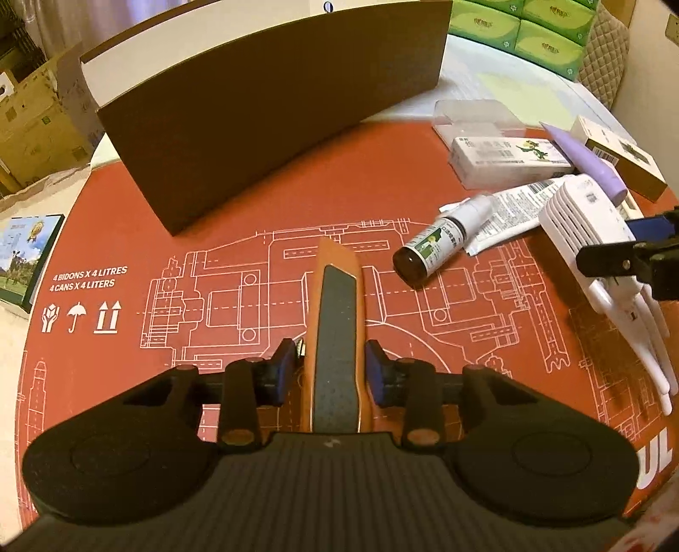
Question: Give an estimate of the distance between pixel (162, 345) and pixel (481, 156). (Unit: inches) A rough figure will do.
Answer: approximately 11 in

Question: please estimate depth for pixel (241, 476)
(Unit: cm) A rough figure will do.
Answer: approximately 5 cm

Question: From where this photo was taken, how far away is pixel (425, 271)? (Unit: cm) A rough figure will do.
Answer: approximately 17 cm

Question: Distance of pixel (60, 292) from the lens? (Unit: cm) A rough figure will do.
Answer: approximately 19 cm

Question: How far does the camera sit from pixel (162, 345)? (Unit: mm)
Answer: approximately 172 mm

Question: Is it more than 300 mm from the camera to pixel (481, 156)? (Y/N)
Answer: N

